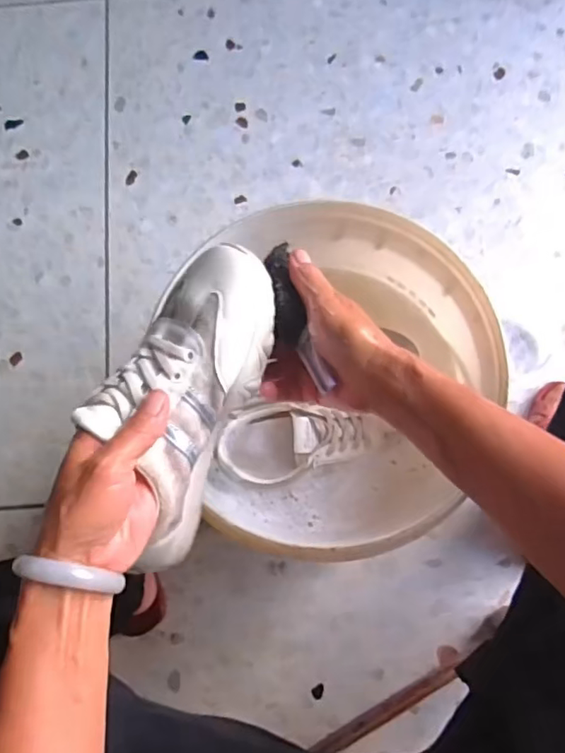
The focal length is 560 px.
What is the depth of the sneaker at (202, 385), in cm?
38.3
